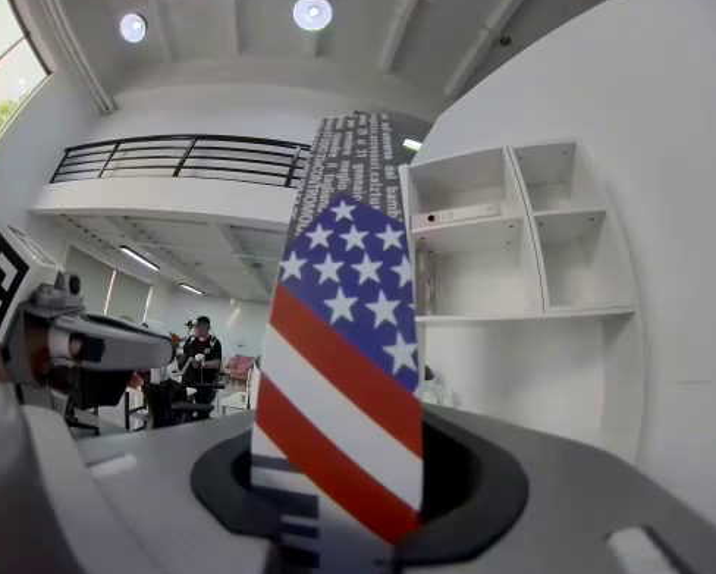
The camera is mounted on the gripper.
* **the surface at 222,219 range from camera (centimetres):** 227
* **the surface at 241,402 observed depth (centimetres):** 185
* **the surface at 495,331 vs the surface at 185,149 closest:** surface at 495,331
